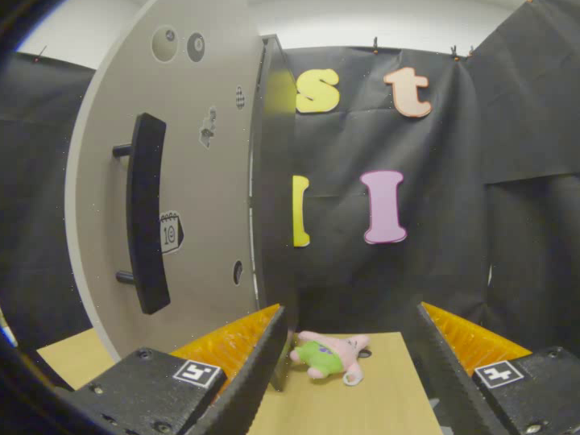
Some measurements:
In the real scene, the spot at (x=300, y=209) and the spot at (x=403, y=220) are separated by 37 centimeters, point to point.
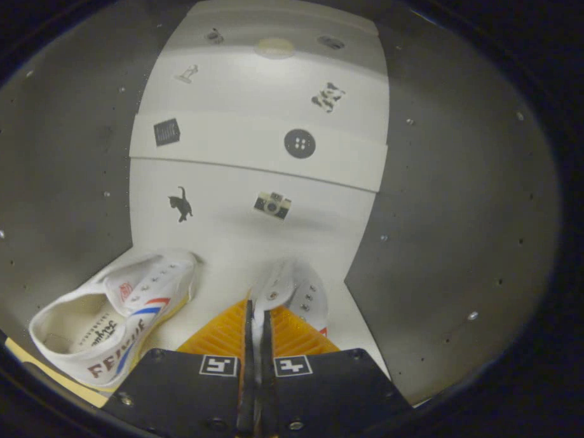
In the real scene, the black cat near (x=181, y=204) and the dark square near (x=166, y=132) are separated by 11 centimeters, point to point.
